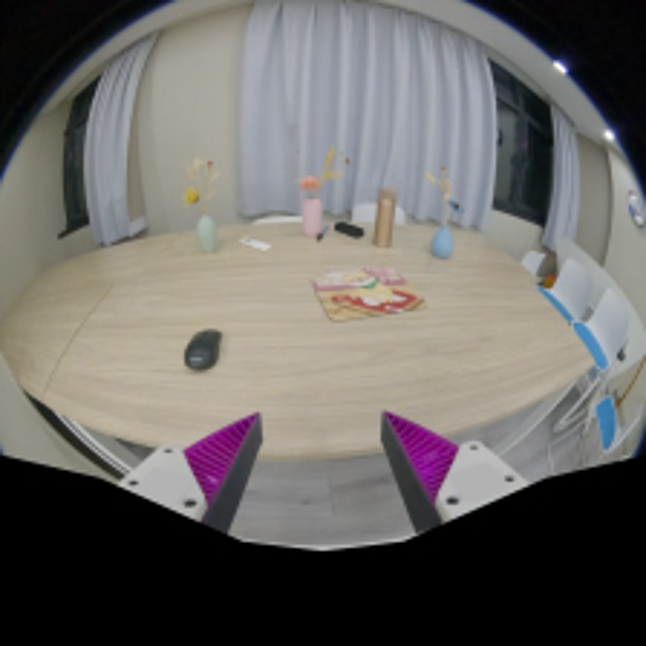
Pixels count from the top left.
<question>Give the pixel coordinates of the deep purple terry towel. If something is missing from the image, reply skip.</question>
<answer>skip</answer>
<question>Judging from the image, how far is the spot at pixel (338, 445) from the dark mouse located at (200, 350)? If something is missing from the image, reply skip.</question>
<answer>~27.3 centimetres</answer>
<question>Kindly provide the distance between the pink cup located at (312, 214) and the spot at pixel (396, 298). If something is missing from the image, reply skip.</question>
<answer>~46.4 centimetres</answer>
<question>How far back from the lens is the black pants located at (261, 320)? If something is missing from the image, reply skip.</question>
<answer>skip</answer>
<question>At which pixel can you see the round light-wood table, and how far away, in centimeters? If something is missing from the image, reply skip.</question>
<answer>(289, 361), 43.5 centimetres</answer>
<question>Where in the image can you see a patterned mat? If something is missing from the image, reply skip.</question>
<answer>(364, 292)</answer>
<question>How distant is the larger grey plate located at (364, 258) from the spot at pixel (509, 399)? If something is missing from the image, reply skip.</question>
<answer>skip</answer>
